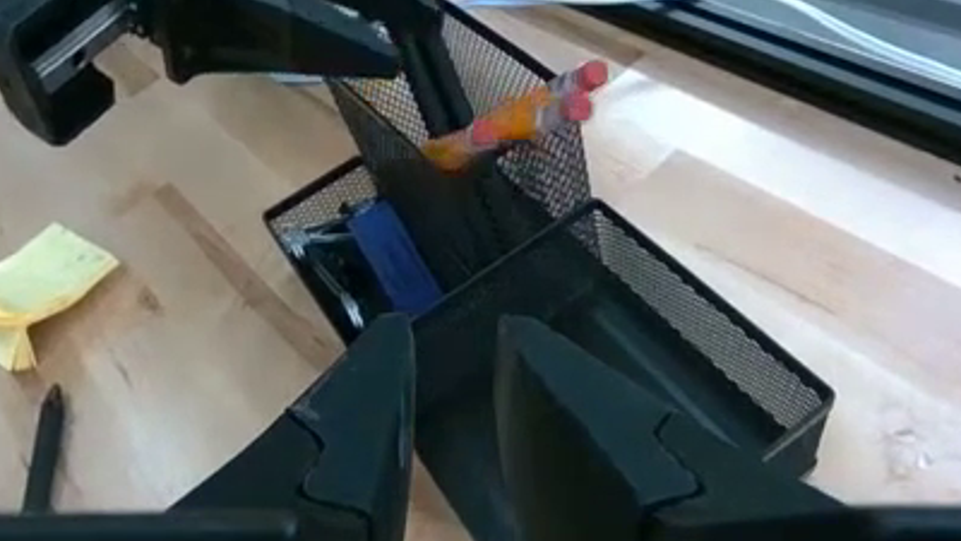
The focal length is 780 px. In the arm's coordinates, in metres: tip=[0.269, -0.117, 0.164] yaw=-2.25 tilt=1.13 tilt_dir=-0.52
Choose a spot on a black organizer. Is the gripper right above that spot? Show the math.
Black organizer: at (532, 251)
Spot straight below the gripper: below the image
Error right in the image ≈ 0.000 m
Error up in the image ≈ 0.117 m
Image right, in the arm's axes = (cos(yaw), sin(yaw)) = (cos(-2.25), sin(-2.25)) = (-0.628, -0.778)
Image up, in the arm's axes = (-sin(yaw), cos(yaw)) = (0.778, -0.628)
Move = error right × image right + error up × image up = 0.000 × (-0.628, -0.778) + 0.117 × (0.778, -0.628) = (0.091, -0.073) m
Target = tip + move = (0.269, -0.117) + (0.091, -0.073) = (0.360, -0.190) m
Length of the move = √(0.091² + (-0.073)²) = 0.117 m
Lined up (within 0.02 m)? 0.117 ≥ 0.02, so no
